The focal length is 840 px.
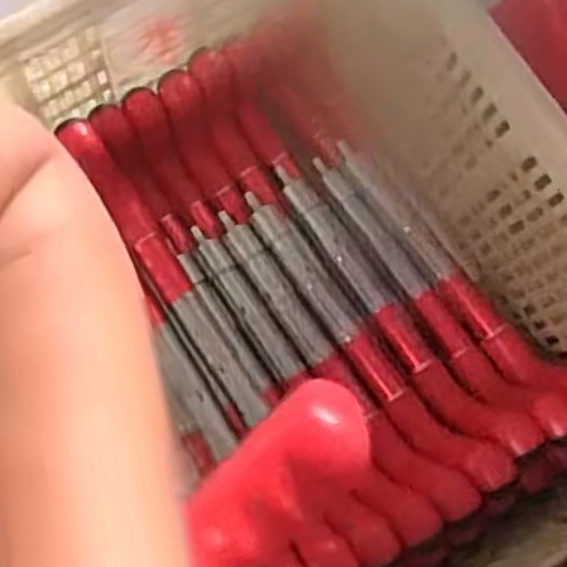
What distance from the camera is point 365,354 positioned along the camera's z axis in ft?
2.402

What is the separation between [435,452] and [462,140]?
0.831 feet

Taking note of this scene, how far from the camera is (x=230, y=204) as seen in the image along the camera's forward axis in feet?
2.625

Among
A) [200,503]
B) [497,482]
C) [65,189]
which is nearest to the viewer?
[65,189]

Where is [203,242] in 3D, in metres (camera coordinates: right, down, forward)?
(-0.074, -0.038, 0.753)

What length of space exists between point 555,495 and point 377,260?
0.243 metres

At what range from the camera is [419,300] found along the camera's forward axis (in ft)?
2.533

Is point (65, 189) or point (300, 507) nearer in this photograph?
point (65, 189)

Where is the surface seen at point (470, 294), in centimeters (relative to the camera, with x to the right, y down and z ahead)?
(16.5, 0.9, 76.9)

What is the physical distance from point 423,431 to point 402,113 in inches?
10.76

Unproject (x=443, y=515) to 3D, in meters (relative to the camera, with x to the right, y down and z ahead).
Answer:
(0.119, 0.174, 0.659)

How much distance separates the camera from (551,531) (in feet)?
2.144

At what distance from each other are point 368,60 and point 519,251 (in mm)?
205

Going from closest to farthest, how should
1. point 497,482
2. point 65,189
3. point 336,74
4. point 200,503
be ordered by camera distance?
point 65,189 → point 200,503 → point 497,482 → point 336,74

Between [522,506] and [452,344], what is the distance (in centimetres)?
14.3

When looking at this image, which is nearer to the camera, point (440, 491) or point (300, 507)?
point (300, 507)

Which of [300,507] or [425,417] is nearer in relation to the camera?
[300,507]

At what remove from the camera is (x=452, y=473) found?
68.2cm

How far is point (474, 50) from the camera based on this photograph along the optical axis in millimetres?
623

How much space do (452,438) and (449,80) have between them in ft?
0.941

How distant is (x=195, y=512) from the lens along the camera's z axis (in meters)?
0.298

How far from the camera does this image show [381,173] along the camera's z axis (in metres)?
0.797

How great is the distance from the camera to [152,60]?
71.3cm
